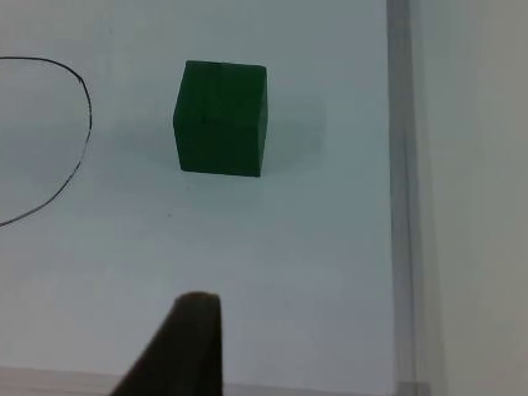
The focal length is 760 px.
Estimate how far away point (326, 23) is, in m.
0.557
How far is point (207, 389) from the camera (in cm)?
9.5
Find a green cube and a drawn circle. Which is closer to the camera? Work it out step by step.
Green cube: at (222, 100), depth ≈ 44.0 cm
Drawn circle: at (5, 118), depth ≈ 51.1 cm
Comparison: 44.0 < 51.1
Closer to the camera: green cube
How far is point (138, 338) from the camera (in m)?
0.405
